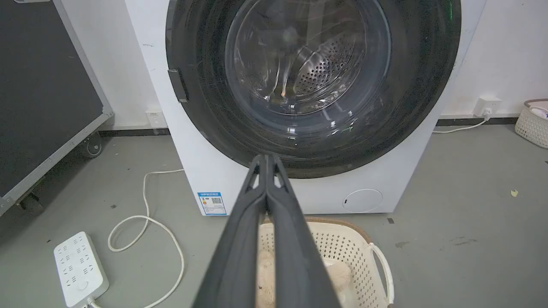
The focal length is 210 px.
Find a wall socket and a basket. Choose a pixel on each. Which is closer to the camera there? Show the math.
Wall socket: at (489, 102), depth ~ 93.8 cm
Basket: at (345, 245), depth ~ 51.2 cm
Comparison: 51.2 < 93.8
Closer to the camera: basket
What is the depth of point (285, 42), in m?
0.393
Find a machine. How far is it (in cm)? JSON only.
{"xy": [309, 80], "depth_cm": 44.0}
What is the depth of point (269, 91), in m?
0.452
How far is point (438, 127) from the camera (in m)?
1.034
